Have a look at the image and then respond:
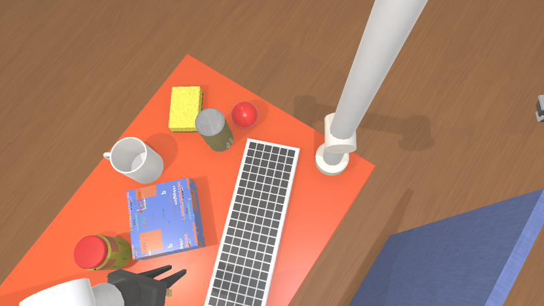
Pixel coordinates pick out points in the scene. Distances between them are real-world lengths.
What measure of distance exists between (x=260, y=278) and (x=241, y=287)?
0.046 m

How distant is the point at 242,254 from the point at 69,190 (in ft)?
3.788

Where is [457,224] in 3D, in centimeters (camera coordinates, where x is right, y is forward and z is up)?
(40.9, 81.1, -15.7)

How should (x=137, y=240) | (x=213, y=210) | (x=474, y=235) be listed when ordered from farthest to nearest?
(x=213, y=210) > (x=137, y=240) > (x=474, y=235)

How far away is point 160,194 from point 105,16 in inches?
57.30

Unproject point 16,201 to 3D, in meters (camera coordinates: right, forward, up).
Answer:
(-1.137, 1.597, -0.216)

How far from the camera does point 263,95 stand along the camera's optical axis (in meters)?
1.673

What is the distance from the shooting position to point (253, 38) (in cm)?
176.5

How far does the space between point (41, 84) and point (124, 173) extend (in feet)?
4.363

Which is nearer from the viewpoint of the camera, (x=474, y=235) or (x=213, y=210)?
(x=474, y=235)

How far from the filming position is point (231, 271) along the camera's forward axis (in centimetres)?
79.4

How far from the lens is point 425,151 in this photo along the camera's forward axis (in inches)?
61.07

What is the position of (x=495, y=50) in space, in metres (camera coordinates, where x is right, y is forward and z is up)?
(1.007, 1.667, 0.460)

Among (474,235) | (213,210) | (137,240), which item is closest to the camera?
(474,235)

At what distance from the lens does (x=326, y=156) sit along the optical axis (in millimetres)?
795

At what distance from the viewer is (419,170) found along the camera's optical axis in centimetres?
152.9

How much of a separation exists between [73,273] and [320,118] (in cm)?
112.9

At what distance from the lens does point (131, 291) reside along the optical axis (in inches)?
20.18

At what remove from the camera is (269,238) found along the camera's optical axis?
2.656ft

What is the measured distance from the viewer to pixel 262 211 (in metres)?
0.828

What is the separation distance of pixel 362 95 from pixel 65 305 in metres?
0.442

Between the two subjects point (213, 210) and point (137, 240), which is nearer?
point (137, 240)
